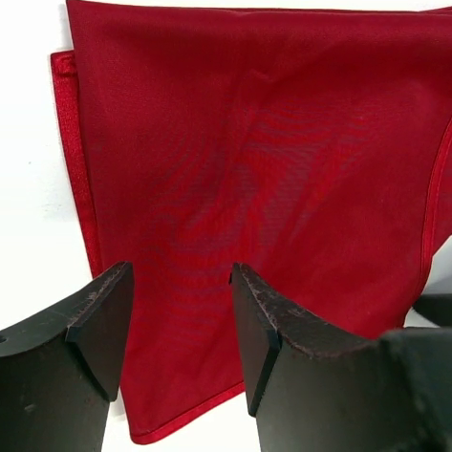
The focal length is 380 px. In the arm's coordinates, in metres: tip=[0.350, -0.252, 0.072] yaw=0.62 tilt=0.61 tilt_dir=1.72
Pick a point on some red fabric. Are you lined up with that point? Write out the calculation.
Red fabric: at (290, 143)
Where the gripper would land if lowered vertically: (155, 226)
Error right in the image: about 0.078 m
Error up in the image: about 0.039 m
Image right, in the arm's axes = (cos(yaw), sin(yaw)) = (cos(0.62), sin(0.62)) = (0.814, 0.581)
Image up, in the arm's axes = (-sin(yaw), cos(yaw)) = (-0.581, 0.814)
Move = error right * image right + error up * image up = 0.078 * (0.814, 0.581) + 0.039 * (-0.581, 0.814) = (0.041, 0.077) m
New position = tip + move = (0.350, -0.252) + (0.041, 0.077) = (0.391, -0.175) m
Length of the move = sqrt(0.041^2 + 0.077^2) = 0.087 m
Lined up (within 0.02 m)? 0.087 >= 0.02, so no
